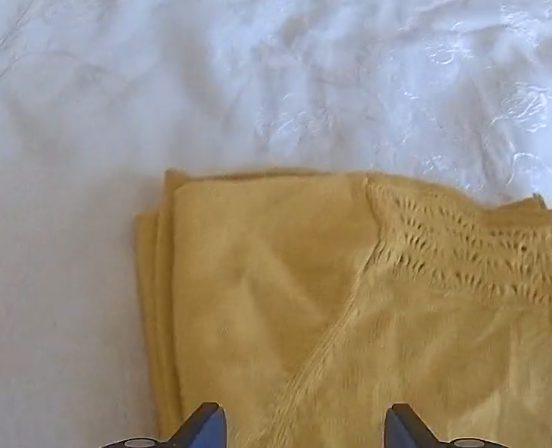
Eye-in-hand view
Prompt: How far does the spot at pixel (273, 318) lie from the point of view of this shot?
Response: approximately 21.3cm

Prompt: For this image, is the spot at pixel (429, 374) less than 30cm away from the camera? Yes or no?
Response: yes

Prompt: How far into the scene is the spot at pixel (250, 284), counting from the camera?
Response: approximately 22.2cm

